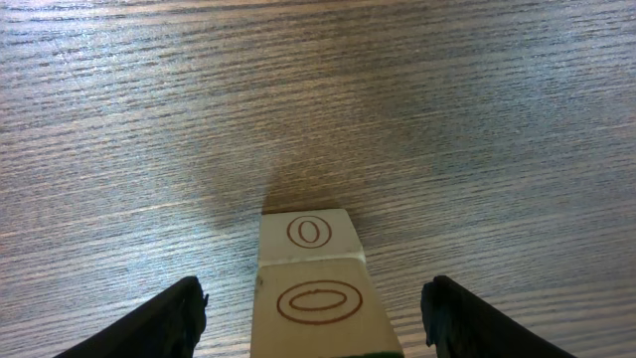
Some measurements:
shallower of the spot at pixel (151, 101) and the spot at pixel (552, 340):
the spot at pixel (151, 101)
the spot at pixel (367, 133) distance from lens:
10.9 centimeters
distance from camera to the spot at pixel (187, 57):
9.4 centimeters
